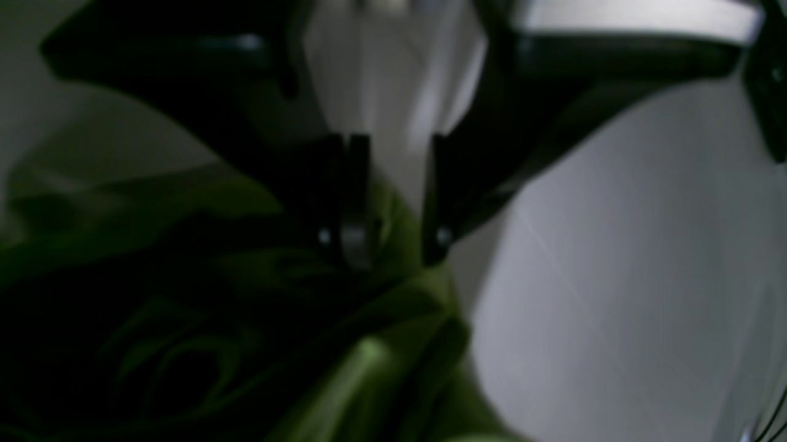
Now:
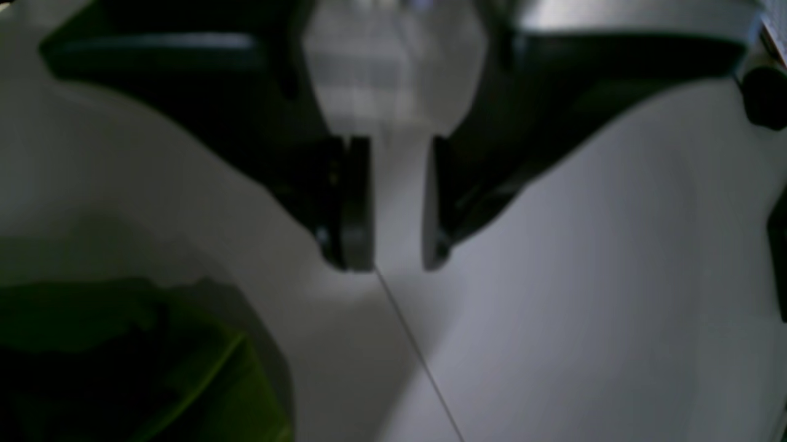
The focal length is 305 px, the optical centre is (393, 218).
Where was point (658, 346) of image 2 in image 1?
[685, 188]
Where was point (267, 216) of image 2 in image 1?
[374, 106]
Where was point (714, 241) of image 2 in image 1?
[702, 100]
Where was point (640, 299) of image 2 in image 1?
[664, 151]
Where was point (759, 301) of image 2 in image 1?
[748, 150]
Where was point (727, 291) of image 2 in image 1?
[722, 141]
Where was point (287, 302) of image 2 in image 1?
[407, 177]
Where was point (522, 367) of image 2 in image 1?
[591, 215]
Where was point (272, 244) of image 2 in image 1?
[383, 130]
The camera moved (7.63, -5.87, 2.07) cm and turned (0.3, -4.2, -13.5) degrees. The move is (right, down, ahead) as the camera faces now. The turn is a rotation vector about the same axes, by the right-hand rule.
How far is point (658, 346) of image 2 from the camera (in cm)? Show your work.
Same point in image 1: (685, 188)
Lens distortion: too large to triangulate
Depth ~ 25.0 cm
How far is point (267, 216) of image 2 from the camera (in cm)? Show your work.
Same point in image 1: (374, 106)
Lens distortion: small
Without the rotation = (374, 106) rotated by (-0.3, 4.2, 13.5) degrees = (423, 109)
Shift in x = 423 - 267 = 156 px
Pixels from centre = 423 - 393 = 30 px
Depth = (focal length * move right - pixels from centre * move ahead) / shift = (305 * 7.63 - 30 * 2.07) / 156 = (2327.15 - 62.1) / 156 = 2265.05 / 156 = 14.5 cm
